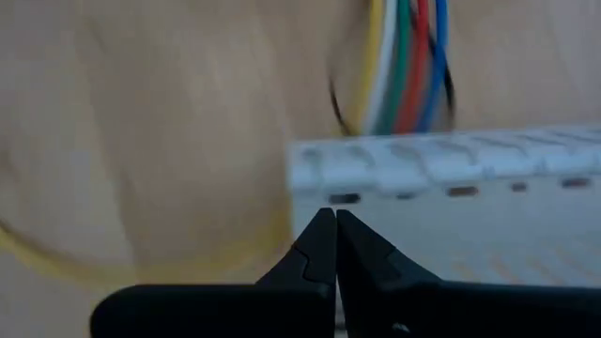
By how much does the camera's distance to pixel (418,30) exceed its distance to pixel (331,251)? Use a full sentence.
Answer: The distance from the camera to pixel (418,30) exceeds that to pixel (331,251) by 7.7 cm.
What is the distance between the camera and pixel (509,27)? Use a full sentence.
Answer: From the viewpoint of this photo, pixel (509,27) is 15.3 cm away.
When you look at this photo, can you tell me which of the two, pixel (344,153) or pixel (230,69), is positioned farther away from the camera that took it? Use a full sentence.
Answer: When pixel (344,153) and pixel (230,69) are compared by camera distance, the farther is pixel (230,69).
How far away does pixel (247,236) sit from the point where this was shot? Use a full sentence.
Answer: The camera is separated from pixel (247,236) by 14.9 cm.
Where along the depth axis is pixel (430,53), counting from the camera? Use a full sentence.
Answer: In this image, the depth of pixel (430,53) is roughly 15.1 cm.
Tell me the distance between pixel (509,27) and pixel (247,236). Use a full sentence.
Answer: In the real scene, pixel (509,27) and pixel (247,236) are separated by 16.8 cm, point to point.
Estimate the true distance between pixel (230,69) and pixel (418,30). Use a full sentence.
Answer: The actual distance between pixel (230,69) and pixel (418,30) is close to 9.5 cm.
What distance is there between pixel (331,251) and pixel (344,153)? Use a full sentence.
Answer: Pixel (331,251) and pixel (344,153) sit about 5.7 cm from each other.
